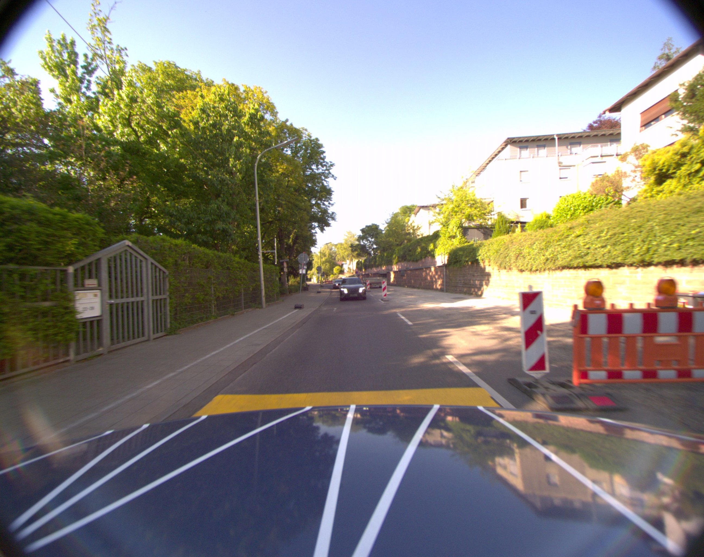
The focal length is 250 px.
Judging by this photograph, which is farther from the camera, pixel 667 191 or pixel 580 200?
pixel 580 200

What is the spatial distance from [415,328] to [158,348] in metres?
6.87

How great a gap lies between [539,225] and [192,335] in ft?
74.0

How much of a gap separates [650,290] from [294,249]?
93.0ft

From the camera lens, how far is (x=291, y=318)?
10.4m

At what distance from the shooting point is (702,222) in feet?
18.0

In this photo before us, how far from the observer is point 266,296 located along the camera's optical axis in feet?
48.9

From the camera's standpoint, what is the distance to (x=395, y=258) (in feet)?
129

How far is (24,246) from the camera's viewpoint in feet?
12.2

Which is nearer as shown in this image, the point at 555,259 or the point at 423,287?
the point at 555,259

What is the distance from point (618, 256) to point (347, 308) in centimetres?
1062

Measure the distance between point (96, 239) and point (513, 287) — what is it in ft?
49.2

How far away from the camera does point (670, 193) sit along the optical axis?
32.5 ft

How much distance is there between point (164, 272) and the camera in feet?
21.6

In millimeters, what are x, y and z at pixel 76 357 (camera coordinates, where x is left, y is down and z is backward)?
(5045, 1383, -4500)

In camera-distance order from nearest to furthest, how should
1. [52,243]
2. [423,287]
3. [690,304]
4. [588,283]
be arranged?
[52,243]
[690,304]
[588,283]
[423,287]

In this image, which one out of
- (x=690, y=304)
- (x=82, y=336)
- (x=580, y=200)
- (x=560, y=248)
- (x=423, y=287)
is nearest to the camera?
(x=82, y=336)

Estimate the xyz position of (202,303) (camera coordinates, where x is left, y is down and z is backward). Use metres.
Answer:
(5.25, 0.79, -8.58)

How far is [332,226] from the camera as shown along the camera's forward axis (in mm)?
27851

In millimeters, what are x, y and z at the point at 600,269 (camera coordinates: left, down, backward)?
(-7945, -382, -7933)

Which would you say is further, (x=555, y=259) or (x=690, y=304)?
(x=555, y=259)

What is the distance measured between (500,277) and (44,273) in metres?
16.1

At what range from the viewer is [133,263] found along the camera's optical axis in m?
5.71
